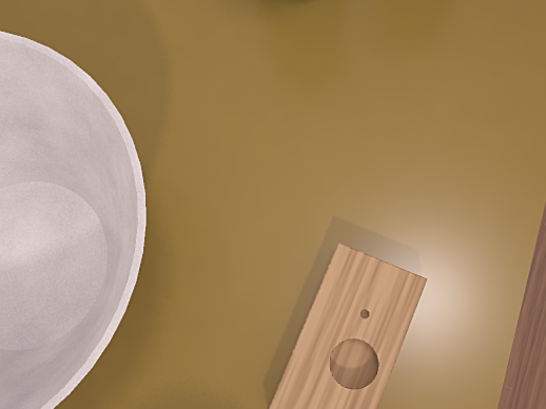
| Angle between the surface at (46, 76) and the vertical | 25 degrees |
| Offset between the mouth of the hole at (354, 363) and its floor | 0.4 in |
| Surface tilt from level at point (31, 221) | 0 degrees |
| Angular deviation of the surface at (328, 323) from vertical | 90 degrees |
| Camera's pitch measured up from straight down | 15 degrees |
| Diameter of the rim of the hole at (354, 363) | 0.8 in |
